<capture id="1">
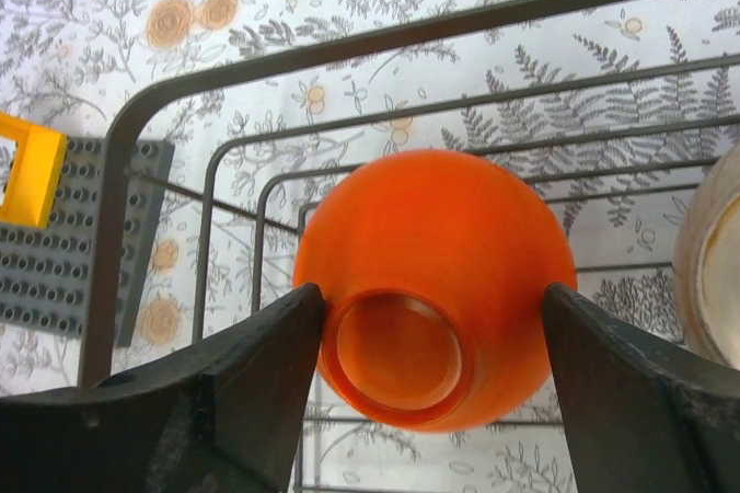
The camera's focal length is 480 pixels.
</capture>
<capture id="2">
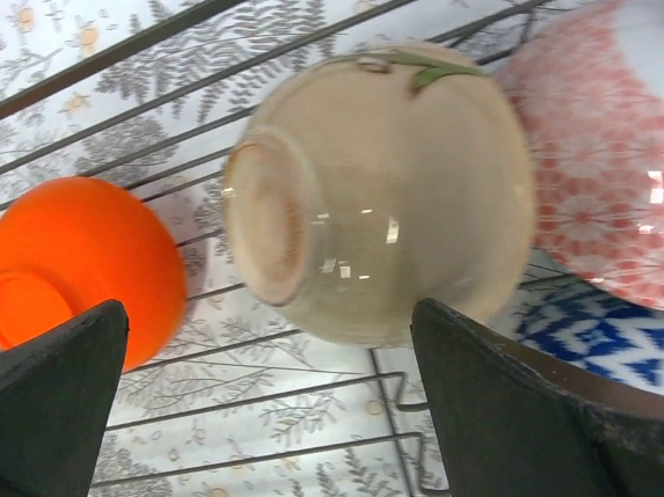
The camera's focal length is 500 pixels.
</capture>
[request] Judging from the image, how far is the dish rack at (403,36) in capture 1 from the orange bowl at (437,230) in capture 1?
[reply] 5.9cm
